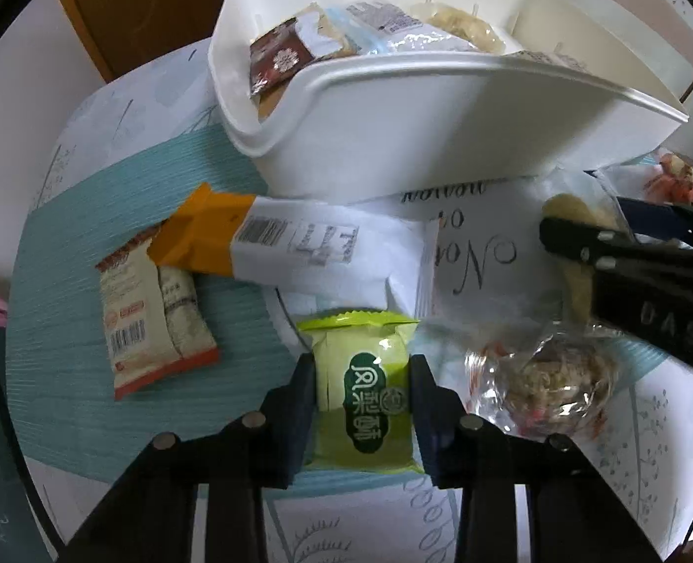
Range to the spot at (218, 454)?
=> 6.3 centimetres
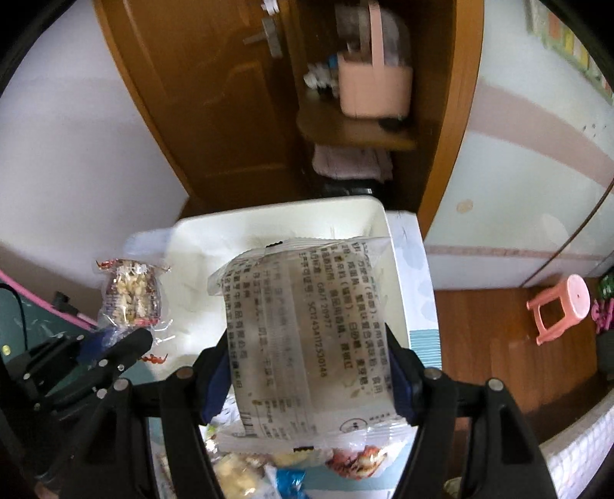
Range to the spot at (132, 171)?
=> 88.6 centimetres
